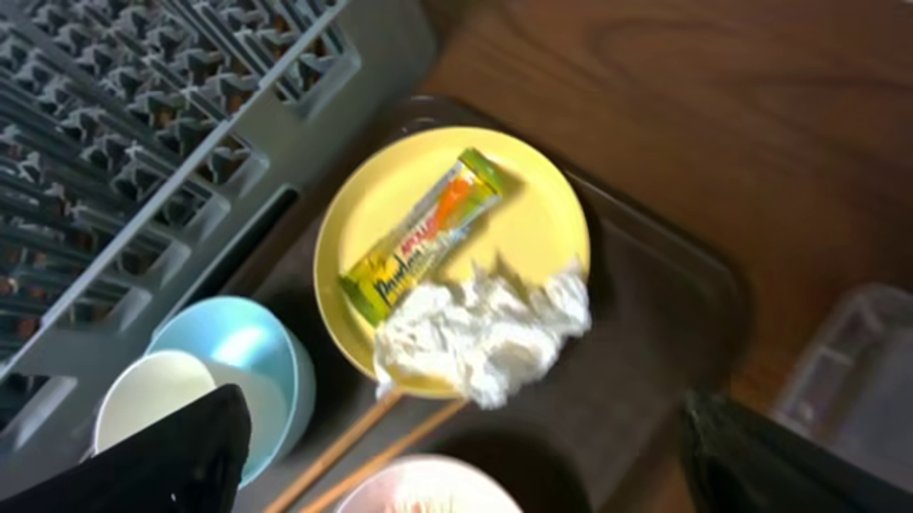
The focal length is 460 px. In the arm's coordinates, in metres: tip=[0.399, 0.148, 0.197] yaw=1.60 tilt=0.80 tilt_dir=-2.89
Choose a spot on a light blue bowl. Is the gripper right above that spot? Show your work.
Light blue bowl: at (226, 329)
Spot straight below the gripper: (527, 423)
Gap right in the image ≈ -0.202 m
Gap up in the image ≈ 0.060 m
Image right, in the arm's axes = (cos(yaw), sin(yaw)) = (cos(1.60), sin(1.60)) = (-0.029, 1.000)
Image up, in the arm's axes = (-sin(yaw), cos(yaw)) = (-1.000, -0.029)
Move = gap right × image right + gap up × image up = -0.202 × (-0.029, 1.000) + 0.060 × (-1.000, -0.029) = (-0.054, -0.204) m
New position = tip + move = (0.399, 0.148) + (-0.054, -0.204) = (0.345, -0.056) m
Length of the move = √((-0.054)² + (-0.204)²) = 0.211 m
Lined up (within 0.02 m)? 0.211 ≥ 0.02, so no
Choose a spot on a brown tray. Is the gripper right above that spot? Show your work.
Brown tray: at (559, 443)
Spot straight below the gripper: (527, 423)
Gap right in the image ≈ 0.019 m
Gap up in the image ≈ -0.012 m
Image right, in the arm's axes = (cos(yaw), sin(yaw)) = (cos(1.60), sin(1.60)) = (-0.029, 1.000)
Image up, in the arm's axes = (-sin(yaw), cos(yaw)) = (-1.000, -0.029)
Move = gap right × image right + gap up × image up = 0.019 × (-0.029, 1.000) + (-0.012) × (-1.000, -0.029) = (0.011, 0.019) m
New position = tip + move = (0.399, 0.148) + (0.011, 0.019) = (0.410, 0.167) m
Length of the move = √(0.011² + 0.019²) = 0.022 m
Lined up (within 0.02 m)? 0.022 ≥ 0.02, so no
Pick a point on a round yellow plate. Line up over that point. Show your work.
Round yellow plate: at (531, 232)
Spot straight below the gripper: (527, 423)
Gap right in the image ≈ 0.010 m
Gap up in the image ≈ 0.120 m
Image right, in the arm's axes = (cos(yaw), sin(yaw)) = (cos(1.60), sin(1.60)) = (-0.029, 1.000)
Image up, in the arm's axes = (-sin(yaw), cos(yaw)) = (-1.000, -0.029)
Move = gap right × image right + gap up × image up = 0.010 × (-0.029, 1.000) + 0.120 × (-1.000, -0.029) = (-0.120, 0.007) m
New position = tip + move = (0.399, 0.148) + (-0.120, 0.007) = (0.279, 0.155) m
Length of the move = √((-0.120)² + 0.007²) = 0.120 m
Lined up already (within 0.02 m)? 0.120 ≥ 0.02, so no
